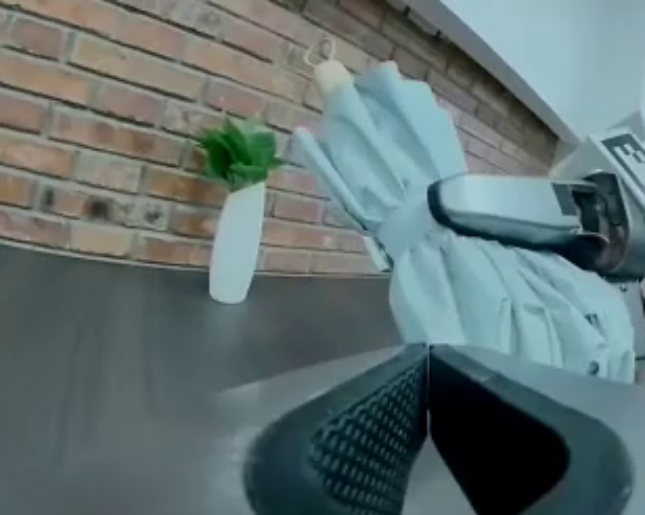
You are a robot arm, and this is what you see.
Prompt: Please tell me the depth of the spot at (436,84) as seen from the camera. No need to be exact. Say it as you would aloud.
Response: Seventy-four centimetres

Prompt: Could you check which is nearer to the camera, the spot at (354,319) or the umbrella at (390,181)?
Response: The umbrella at (390,181)

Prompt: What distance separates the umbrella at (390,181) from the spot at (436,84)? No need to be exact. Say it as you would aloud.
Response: Seventy-eight centimetres

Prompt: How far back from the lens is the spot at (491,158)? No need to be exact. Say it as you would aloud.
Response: Ninety-five centimetres

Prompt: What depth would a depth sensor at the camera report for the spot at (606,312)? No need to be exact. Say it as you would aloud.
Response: Ten centimetres

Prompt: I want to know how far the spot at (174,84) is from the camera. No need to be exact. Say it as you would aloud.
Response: Fifty-two centimetres

